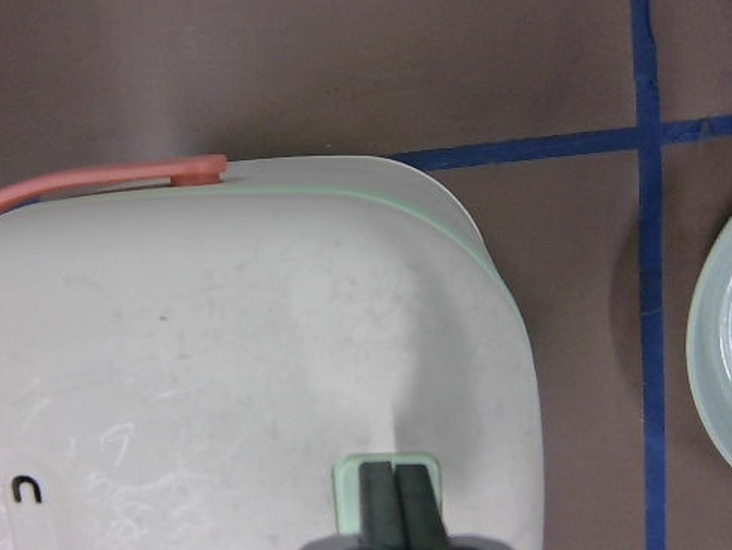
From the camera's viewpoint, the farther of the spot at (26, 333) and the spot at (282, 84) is the spot at (282, 84).
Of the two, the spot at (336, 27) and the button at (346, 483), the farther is the spot at (336, 27).
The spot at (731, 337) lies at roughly 33 centimetres from the camera.
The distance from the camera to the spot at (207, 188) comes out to 18 centimetres.
